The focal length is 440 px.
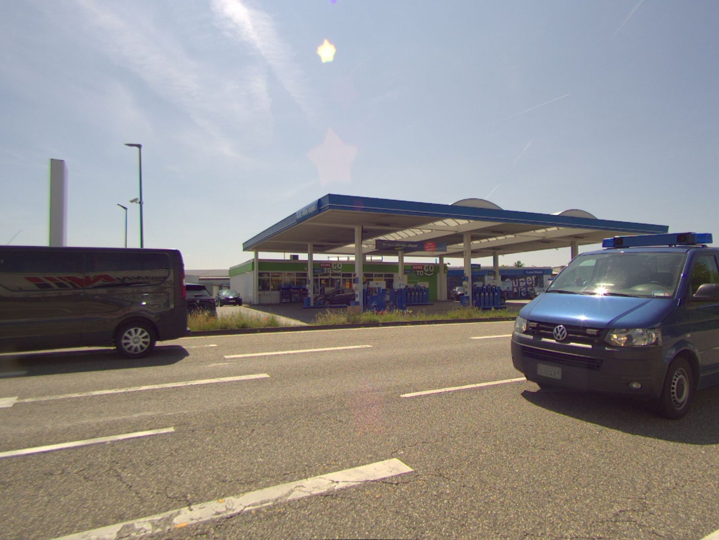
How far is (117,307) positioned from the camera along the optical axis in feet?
25.8

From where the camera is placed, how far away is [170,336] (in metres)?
8.27

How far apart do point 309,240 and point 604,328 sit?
1168 inches

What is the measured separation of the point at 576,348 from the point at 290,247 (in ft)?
145

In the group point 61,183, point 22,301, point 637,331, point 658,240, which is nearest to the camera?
point 637,331

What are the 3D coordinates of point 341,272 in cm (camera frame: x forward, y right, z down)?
(4282, -174, 22)

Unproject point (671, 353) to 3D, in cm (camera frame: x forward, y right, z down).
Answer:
(502, 358, 92)

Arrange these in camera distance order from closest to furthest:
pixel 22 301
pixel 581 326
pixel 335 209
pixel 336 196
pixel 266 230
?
pixel 581 326
pixel 22 301
pixel 336 196
pixel 335 209
pixel 266 230

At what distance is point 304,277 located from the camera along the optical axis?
133ft

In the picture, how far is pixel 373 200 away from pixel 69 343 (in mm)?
15299

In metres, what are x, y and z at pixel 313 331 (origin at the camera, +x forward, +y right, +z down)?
(10.44, -1.07, 1.39)

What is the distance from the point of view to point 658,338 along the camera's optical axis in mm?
5013

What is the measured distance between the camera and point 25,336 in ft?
23.9

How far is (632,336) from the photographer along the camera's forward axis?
5.20 m

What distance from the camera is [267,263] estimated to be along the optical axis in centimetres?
3960

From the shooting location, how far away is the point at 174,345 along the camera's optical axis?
8.28 metres

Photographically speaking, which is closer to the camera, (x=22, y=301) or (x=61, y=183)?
(x=22, y=301)

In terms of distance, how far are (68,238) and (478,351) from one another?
24.3ft

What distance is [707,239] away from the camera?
20.2 ft

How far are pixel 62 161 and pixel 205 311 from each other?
21.5 ft

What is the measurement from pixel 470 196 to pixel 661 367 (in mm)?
20202

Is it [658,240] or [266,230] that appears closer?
[658,240]

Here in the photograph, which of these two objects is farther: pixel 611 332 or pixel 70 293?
pixel 70 293
